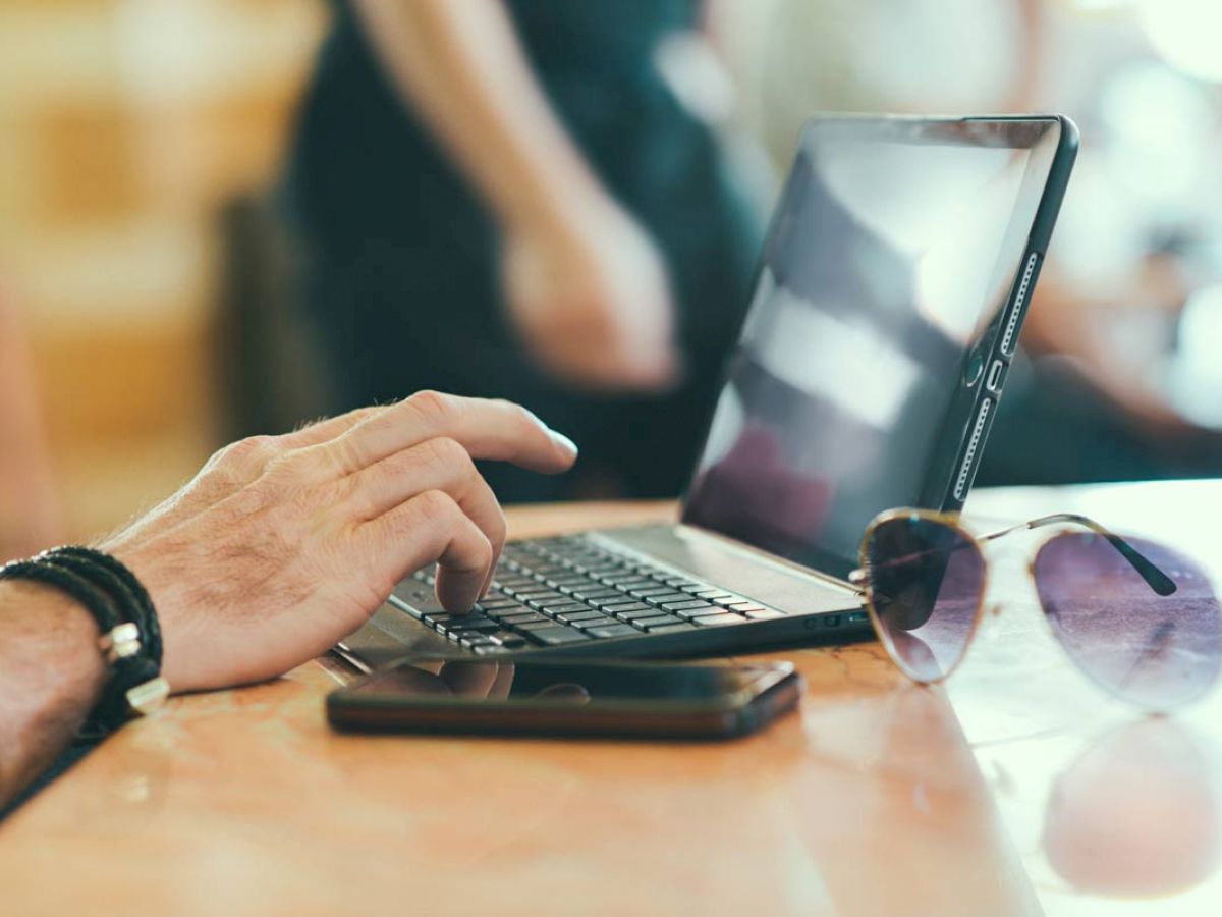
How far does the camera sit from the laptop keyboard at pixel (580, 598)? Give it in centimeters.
75.6 cm
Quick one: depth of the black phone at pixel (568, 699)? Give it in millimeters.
624 mm
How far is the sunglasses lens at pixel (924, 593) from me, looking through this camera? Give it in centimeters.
70.2 cm
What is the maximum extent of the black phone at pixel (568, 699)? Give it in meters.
0.134 m
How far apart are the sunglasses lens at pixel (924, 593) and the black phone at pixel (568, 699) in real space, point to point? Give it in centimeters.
13.8 cm
